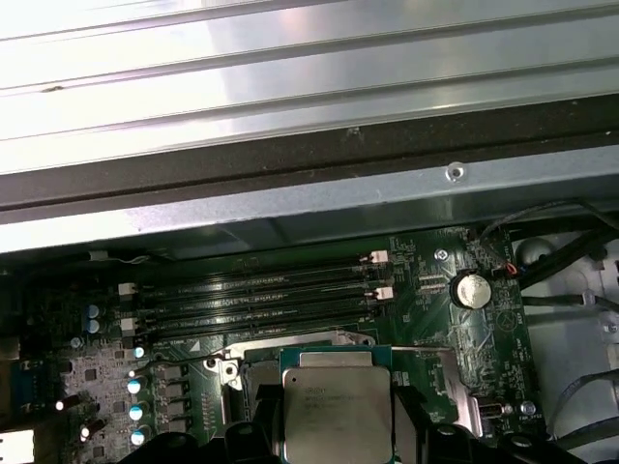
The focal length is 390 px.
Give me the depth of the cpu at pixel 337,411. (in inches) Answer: Depth: 5.8 inches.
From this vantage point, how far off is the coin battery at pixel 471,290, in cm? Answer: That's 22.5 centimeters.
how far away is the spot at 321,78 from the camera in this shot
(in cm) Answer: 27.6 centimeters.
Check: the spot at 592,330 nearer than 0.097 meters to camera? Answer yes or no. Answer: No.
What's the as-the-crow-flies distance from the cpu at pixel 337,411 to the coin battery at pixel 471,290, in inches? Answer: My estimate is 4.8 inches.
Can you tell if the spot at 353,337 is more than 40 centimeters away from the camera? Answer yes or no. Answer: No.
